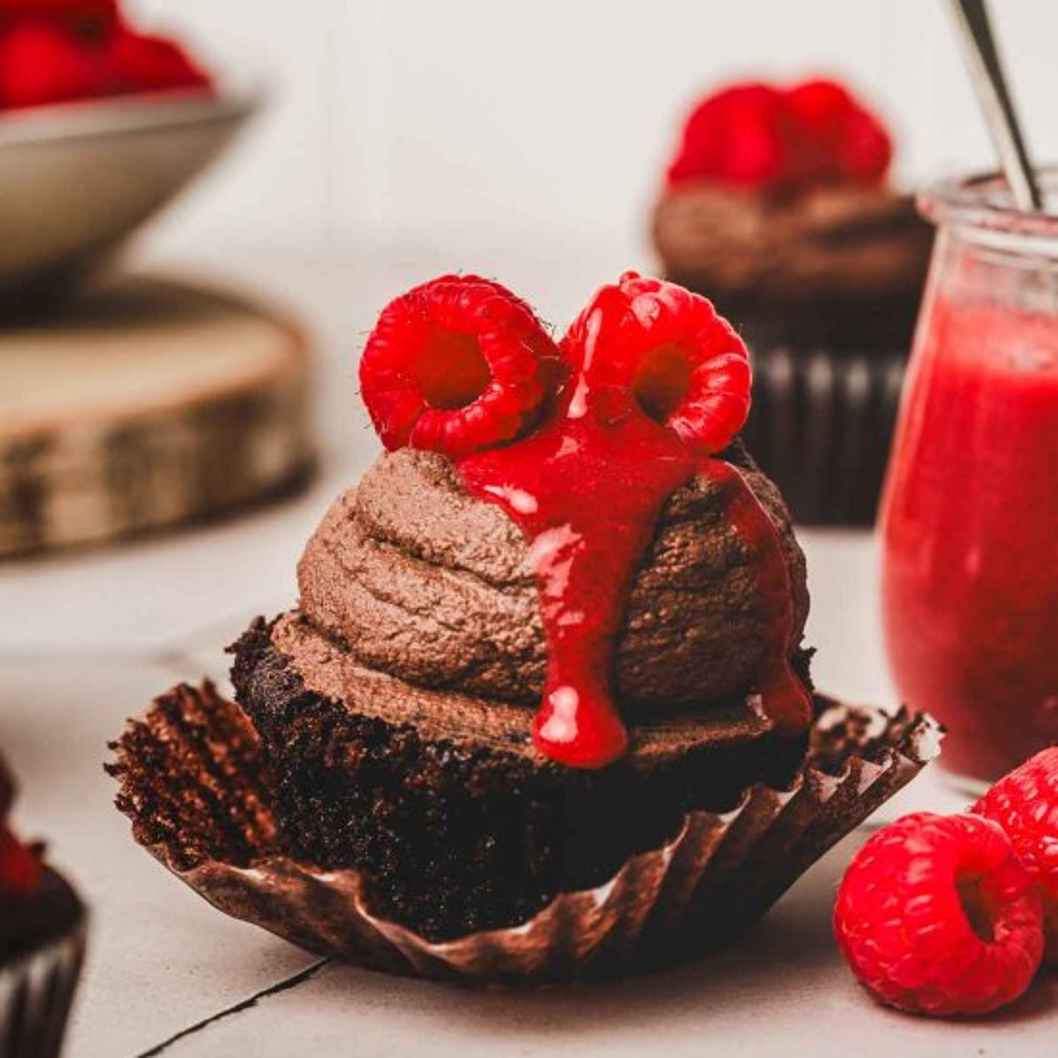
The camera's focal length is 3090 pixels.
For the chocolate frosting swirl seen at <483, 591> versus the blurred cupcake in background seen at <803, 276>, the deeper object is the blurred cupcake in background.
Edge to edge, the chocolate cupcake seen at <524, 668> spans 6.5 centimeters.
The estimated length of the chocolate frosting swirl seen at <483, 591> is 5.6 centimeters.
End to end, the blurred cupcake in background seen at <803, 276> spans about 7.5 centimeters.
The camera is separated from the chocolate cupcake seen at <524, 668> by 33.3 centimeters.
